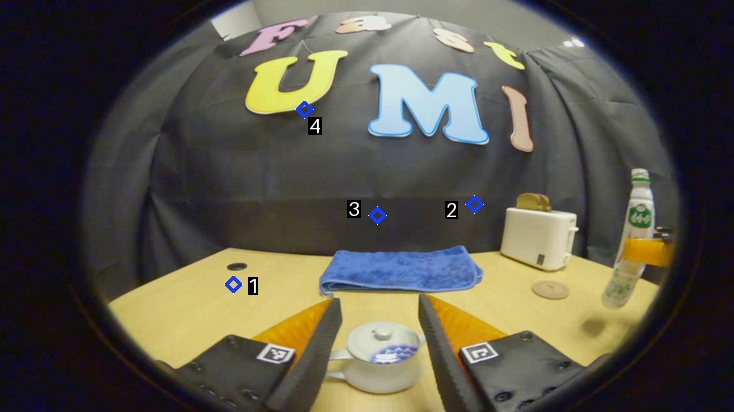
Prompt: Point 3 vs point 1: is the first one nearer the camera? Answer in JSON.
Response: {"result": false}

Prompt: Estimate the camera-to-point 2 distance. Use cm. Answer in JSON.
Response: {"result_cm": 56.5}

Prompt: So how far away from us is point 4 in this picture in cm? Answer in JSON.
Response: {"result_cm": 53.1}

